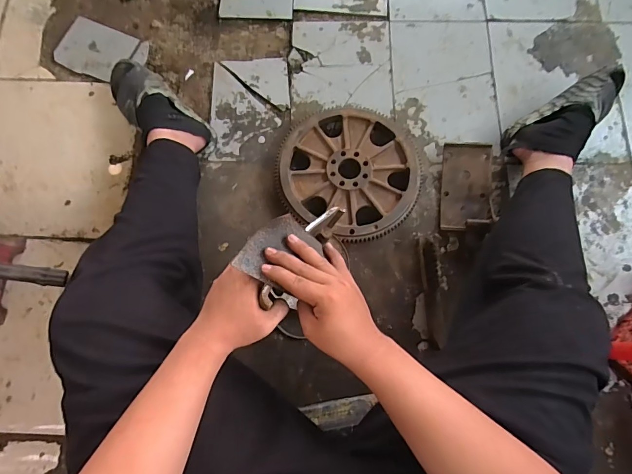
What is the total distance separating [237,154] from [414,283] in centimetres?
48.7

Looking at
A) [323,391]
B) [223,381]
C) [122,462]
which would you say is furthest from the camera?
[323,391]

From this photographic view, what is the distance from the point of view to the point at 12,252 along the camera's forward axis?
2.625 feet

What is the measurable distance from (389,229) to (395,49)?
452 mm

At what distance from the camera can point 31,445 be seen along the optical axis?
2.421 feet

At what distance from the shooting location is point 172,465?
391 mm

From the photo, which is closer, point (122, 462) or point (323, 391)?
point (122, 462)

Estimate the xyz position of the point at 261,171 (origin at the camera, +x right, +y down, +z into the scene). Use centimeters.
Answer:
(-12.2, -14.8, 86.4)

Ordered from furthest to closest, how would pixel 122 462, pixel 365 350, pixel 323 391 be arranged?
pixel 323 391, pixel 365 350, pixel 122 462

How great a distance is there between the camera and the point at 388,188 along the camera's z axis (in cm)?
82.6

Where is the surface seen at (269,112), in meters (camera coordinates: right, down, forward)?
(-0.109, -0.292, 0.899)

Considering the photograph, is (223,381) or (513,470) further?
(223,381)

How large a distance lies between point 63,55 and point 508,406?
3.729 feet

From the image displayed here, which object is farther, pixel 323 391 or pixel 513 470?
pixel 323 391

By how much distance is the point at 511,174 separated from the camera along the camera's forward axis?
2.848 ft

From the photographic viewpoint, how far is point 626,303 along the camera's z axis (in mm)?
793

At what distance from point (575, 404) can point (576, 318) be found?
11.0cm

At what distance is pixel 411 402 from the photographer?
1.390ft

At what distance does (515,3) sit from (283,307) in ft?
3.182

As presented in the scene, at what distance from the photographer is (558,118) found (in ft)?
2.595

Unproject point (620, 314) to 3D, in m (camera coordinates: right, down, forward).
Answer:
(0.626, 0.159, 0.787)

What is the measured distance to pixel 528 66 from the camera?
91.3 centimetres

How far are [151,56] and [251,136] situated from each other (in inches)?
12.56
